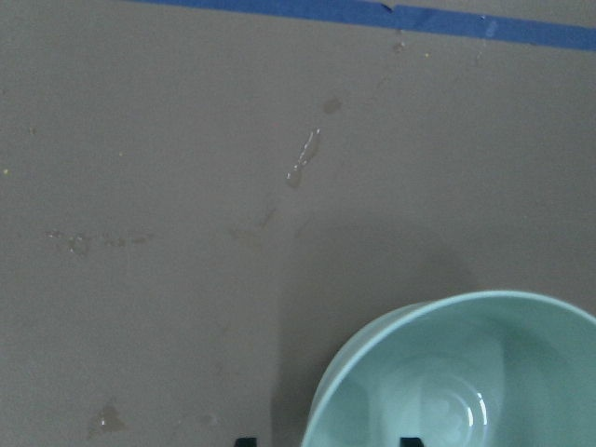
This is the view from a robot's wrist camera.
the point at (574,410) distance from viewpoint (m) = 0.153
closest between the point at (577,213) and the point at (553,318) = point at (553,318)
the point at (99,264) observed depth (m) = 0.161
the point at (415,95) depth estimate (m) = 0.175
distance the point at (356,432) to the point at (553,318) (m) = 0.082
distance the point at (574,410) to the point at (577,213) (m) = 0.079
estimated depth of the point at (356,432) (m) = 0.162
